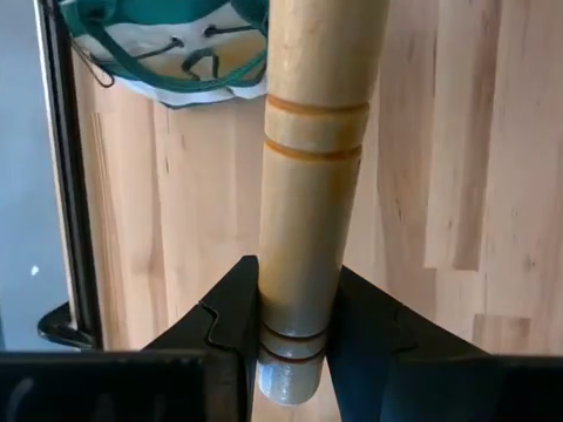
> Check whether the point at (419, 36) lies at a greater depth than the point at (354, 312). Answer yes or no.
yes
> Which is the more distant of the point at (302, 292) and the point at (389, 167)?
the point at (389, 167)
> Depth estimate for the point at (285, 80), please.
6.3 cm
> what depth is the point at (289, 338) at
8.3 cm
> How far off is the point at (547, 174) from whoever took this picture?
32.0 cm
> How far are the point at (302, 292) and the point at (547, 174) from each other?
32.2 cm
